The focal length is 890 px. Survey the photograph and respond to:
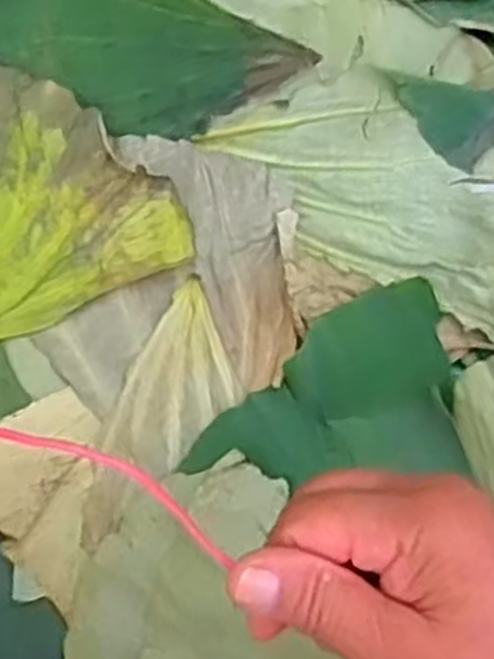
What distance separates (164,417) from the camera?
77.3 cm

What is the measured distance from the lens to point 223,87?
80.6 centimetres

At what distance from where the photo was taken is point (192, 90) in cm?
80.8

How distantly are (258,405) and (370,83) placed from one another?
322mm

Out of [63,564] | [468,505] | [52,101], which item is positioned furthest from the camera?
[52,101]

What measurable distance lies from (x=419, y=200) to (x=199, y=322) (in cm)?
25.4

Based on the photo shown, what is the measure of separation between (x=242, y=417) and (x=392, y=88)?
1.127 feet

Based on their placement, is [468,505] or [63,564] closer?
[468,505]

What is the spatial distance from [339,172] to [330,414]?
23.0cm

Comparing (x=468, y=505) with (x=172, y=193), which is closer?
(x=468, y=505)

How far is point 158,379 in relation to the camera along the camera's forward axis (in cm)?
78.4

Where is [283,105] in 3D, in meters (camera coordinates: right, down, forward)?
(0.034, -0.209, 0.816)

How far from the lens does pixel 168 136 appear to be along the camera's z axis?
0.82 meters

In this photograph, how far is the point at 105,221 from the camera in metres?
0.83

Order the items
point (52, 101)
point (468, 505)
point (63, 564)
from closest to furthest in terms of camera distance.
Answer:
1. point (468, 505)
2. point (63, 564)
3. point (52, 101)

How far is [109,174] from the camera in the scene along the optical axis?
0.82m

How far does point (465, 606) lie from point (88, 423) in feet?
1.66

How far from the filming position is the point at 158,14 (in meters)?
0.78

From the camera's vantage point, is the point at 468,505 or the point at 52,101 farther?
the point at 52,101

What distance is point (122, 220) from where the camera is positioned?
2.718 feet

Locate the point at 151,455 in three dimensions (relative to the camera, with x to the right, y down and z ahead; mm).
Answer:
(-79, 103, 759)

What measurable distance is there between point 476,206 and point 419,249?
7.2cm

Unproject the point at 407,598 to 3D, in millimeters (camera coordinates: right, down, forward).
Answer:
(52, 86, 303)
